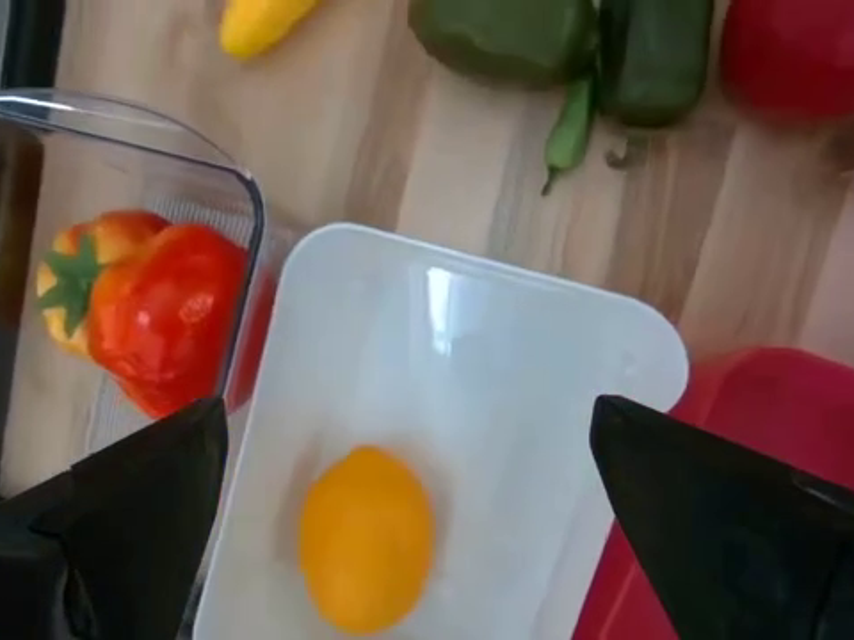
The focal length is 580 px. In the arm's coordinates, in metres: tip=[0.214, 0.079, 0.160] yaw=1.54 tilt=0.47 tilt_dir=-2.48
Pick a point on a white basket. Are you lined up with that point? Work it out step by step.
White basket: at (529, 356)
Spot straight below the gripper: (490, 370)
Error right in the image: about 0.017 m
Error up in the image: about 0.007 m
Image right, in the arm's axes = (cos(yaw), sin(yaw)) = (cos(1.54), sin(1.54)) = (0.031, 1.000)
Image up, in the arm's axes = (-sin(yaw), cos(yaw)) = (-1.000, 0.031)
Move = error right * image right + error up * image up = 0.017 * (0.031, 1.000) + 0.007 * (-1.000, 0.031) = (-0.006, 0.017) m
New position = tip + move = (0.214, 0.079) + (-0.006, 0.017) = (0.208, 0.096) m
Distance to move = sqrt((-0.006)^2 + 0.017^2) = 0.018 m
Lined up (within 0.02 m)? 0.018 < 0.02, so yes
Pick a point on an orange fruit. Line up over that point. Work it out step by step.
Orange fruit: at (365, 536)
Spot straight below the gripper: (490, 370)
Error right in the image: about -0.046 m
Error up in the image: about -0.065 m
Image right, in the arm's axes = (cos(yaw), sin(yaw)) = (cos(1.54), sin(1.54)) = (0.031, 1.000)
Image up, in the arm's axes = (-sin(yaw), cos(yaw)) = (-1.000, 0.031)
Move = error right * image right + error up * image up = -0.046 * (0.031, 1.000) + (-0.065) * (-1.000, 0.031) = (0.064, -0.048) m
New position = tip + move = (0.214, 0.079) + (0.064, -0.048) = (0.278, 0.031) m
Distance to move = sqrt(0.064^2 + (-0.048)^2) = 0.080 m
Already lined up (within 0.02 m)? 0.080 >= 0.02, so no
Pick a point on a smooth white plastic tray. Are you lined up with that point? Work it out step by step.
Smooth white plastic tray: at (493, 409)
Spot straight below the gripper: (490, 370)
Error right in the image: about 0.002 m
Error up in the image: about -0.018 m
Image right, in the arm's axes = (cos(yaw), sin(yaw)) = (cos(1.54), sin(1.54)) = (0.031, 1.000)
Image up, in the arm's axes = (-sin(yaw), cos(yaw)) = (-1.000, 0.031)
Move = error right * image right + error up * image up = 0.002 * (0.031, 1.000) + (-0.018) * (-1.000, 0.031) = (0.018, 0.001) m
New position = tip + move = (0.214, 0.079) + (0.018, 0.001) = (0.232, 0.080) m
Distance to move = sqrt(0.018^2 + 0.001^2) = 0.018 m
Lined up (within 0.02 m)? 0.018 < 0.02, so yes
